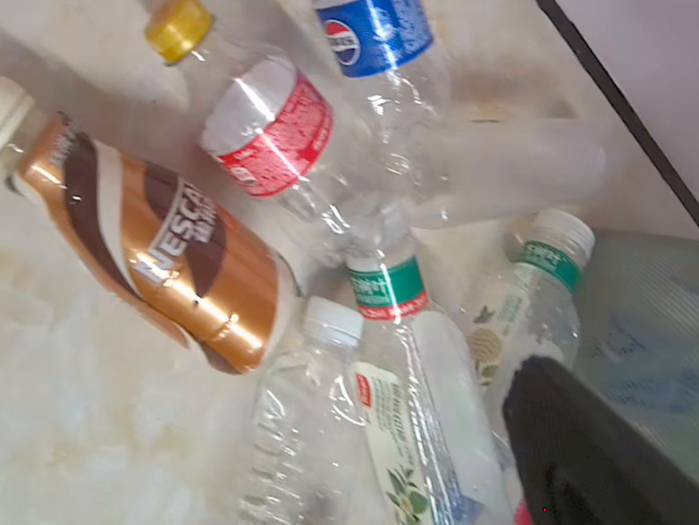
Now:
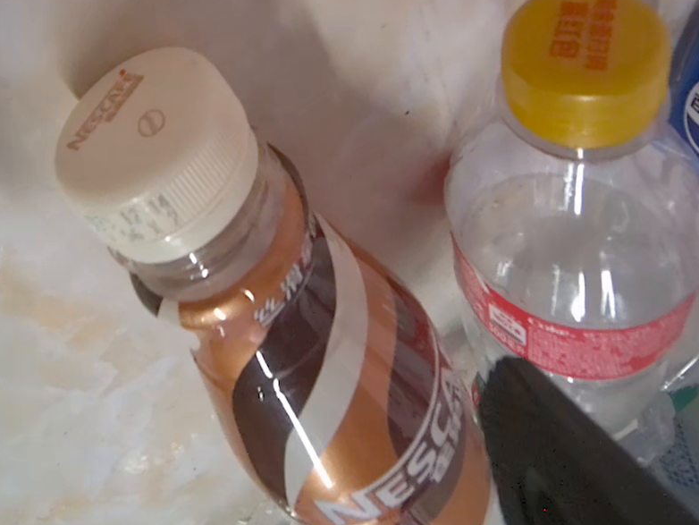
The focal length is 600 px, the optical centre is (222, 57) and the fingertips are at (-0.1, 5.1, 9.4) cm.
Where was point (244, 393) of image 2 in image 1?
[68, 210]
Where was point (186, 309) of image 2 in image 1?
[21, 172]
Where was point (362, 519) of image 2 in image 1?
[165, 268]
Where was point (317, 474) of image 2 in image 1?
[123, 245]
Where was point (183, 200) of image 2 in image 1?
out of view
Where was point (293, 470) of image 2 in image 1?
[113, 249]
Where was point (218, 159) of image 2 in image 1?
[6, 95]
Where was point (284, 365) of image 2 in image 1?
[76, 182]
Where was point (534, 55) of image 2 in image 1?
[156, 28]
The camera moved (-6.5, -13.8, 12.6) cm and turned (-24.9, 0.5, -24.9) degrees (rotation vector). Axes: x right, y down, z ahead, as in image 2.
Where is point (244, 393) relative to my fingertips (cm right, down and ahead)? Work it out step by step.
Match in image 1: (68, 210)
Lens distortion: small
Without the rotation = (68, 210) rotated by (24.9, -0.5, 24.9) degrees = (67, -129)
Disparity in y = -129 - 393 = -522 px
Pixels from centre = -129 - 57 = -186 px
Depth = (focal length * move down - pixels from centre * move ahead) / disparity = (600 * (-13.8) - (-186) * 12.6) / (-522) = (-8280 - (-2343.6)) / (-522) = -5936.4 / (-522) = 11.4 cm
Right of the camera ~ 0.4 cm
Down from the camera ~ 6.0 cm
Offset = (right, down, depth) - fingertips = (0.4, 6.0, 11.4) - (-0.1, 5.1, 9.4) = (0.5, 0.9, 2.0) cm
Between the fingers? maybe
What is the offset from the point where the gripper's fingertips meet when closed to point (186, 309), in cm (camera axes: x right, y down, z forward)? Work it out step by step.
Match in image 1: (21, 172)
Lens distortion: small
Without the rotation = (21, 172) rotated by (24.9, -0.5, 24.9) degrees = (33, -188)
Disparity in y = -188 - 309 = -497 px
Pixels from centre = -188 - 57 = -245 px
Depth = (focal length * move down - pixels from centre * move ahead) / disparity = (600 * (-13.8) - (-245) * 12.6) / (-497) = (-8280 - (-3087)) / (-497) = -5193 / (-497) = 10.4 cm
Right of the camera ~ -0.6 cm
Down from the camera ~ 4.1 cm
Offset = (right, down, depth) - fingertips = (-0.6, 4.1, 10.4) - (-0.1, 5.1, 9.4) = (-0.5, -1.0, 1.0) cm
Between the fingers? maybe
